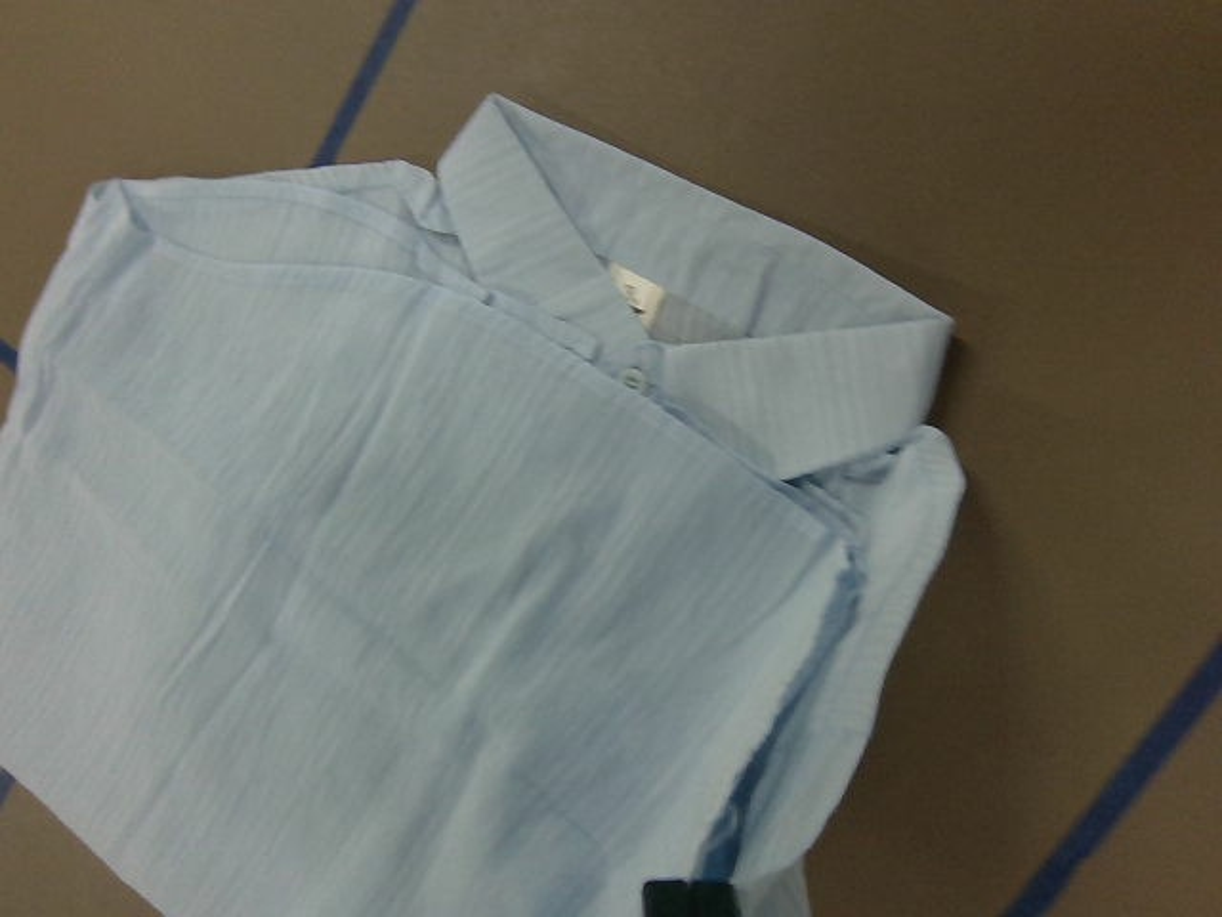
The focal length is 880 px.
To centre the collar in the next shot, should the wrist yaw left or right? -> right
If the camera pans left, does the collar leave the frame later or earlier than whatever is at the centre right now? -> earlier
